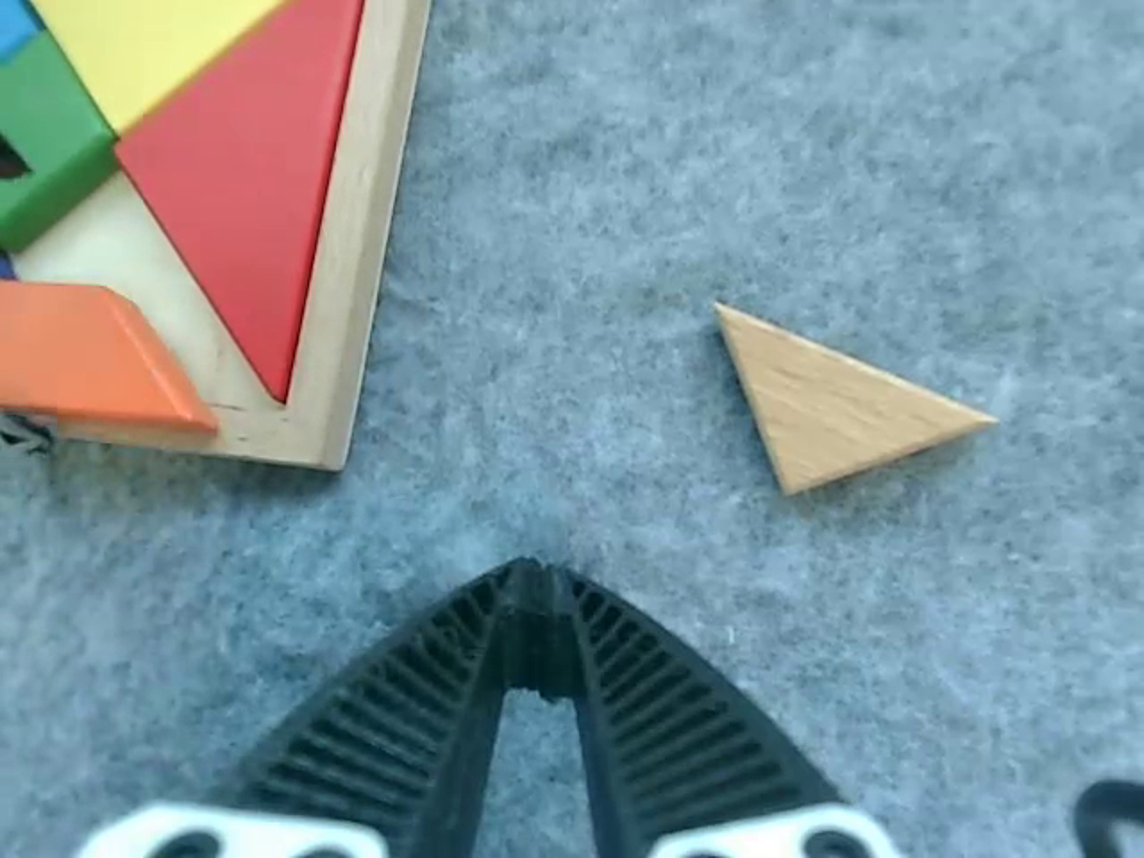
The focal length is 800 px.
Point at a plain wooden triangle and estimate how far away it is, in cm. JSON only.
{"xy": [839, 404], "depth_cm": 12.7}
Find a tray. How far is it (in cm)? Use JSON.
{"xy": [376, 231], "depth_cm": 15.3}
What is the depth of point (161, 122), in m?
0.16
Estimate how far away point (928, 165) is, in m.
0.14
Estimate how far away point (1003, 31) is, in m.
0.14
